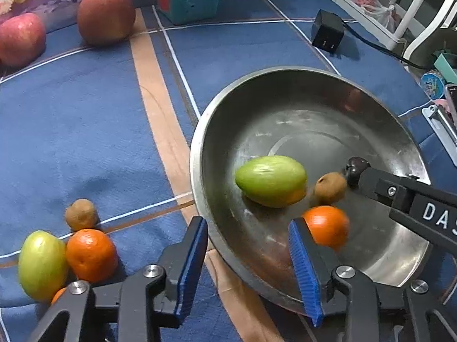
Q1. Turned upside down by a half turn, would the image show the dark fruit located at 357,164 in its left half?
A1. yes

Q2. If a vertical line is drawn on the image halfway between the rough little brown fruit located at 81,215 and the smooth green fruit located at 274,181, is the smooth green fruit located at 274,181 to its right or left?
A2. right

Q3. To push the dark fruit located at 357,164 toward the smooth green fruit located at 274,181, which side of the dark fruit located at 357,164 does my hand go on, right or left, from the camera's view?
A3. right

